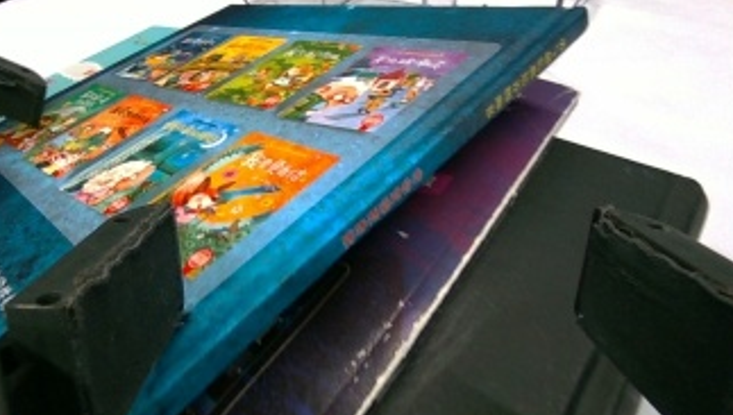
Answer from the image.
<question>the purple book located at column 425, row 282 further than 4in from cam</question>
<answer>Yes</answer>
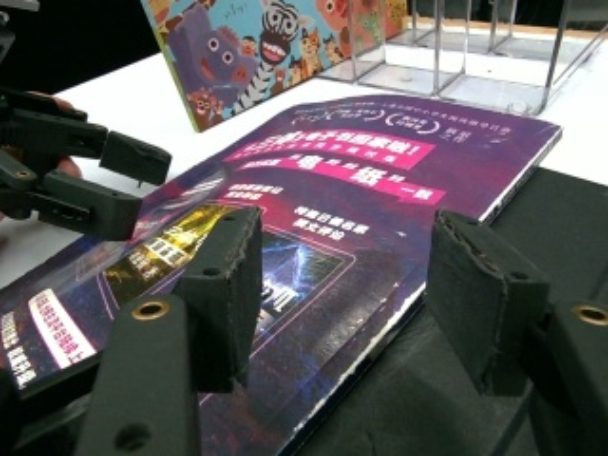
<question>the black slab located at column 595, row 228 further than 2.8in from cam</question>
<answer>Yes</answer>
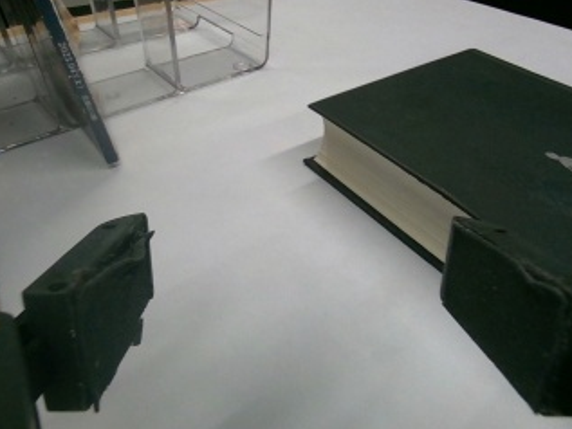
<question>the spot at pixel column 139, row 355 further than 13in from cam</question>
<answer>No</answer>
